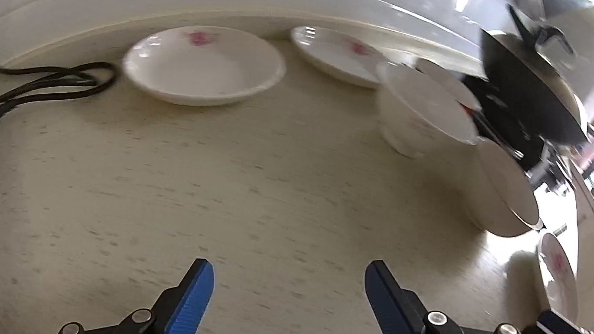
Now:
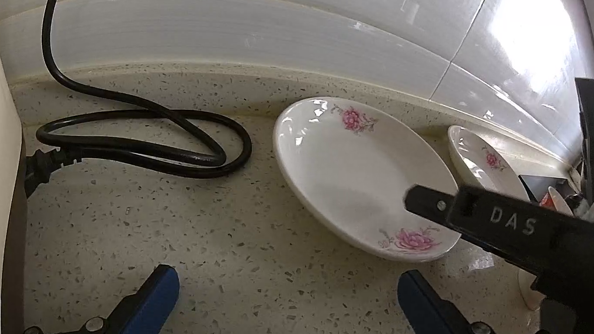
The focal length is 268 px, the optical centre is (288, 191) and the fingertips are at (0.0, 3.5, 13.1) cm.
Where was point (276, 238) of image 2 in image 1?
[126, 114]
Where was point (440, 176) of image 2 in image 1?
[269, 61]
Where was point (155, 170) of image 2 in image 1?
[56, 100]
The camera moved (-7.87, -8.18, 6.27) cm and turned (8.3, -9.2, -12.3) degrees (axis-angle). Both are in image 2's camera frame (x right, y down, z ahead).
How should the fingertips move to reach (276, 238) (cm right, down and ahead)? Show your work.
In image 1: (126, 114)
Lens distortion: too large to triangulate
Depth ≈ 14.2 cm
Right of the camera = (x − centre x) × depth / focal length = (276 − 288) × 14.2 / 268 = -0.6 cm
Down from the camera = (y − centre y) × depth / focal length = (238 − 191) × 14.2 / 268 = 2.5 cm
Offset = (right, down, depth) − fingertips = (-0.6, 2.5, 14.2) − (0.0, 3.5, 13.1) = (-0.6, -1.0, 1.1) cm
Would the fingertips close on that exact spot? maybe
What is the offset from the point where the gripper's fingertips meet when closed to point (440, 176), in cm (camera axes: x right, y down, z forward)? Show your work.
In image 1: (269, 61)
Lens distortion: too large to triangulate
Depth ≈ 19.4 cm
Right of the camera ≈ 12.5 cm
Down from the camera ≈ -1.3 cm
Offset = (right, down, depth) − fingertips = (12.5, -1.3, 19.4) − (0.0, 3.5, 13.1) = (12.5, -4.8, 6.3) cm
Would the fingertips close on that exact spot? no
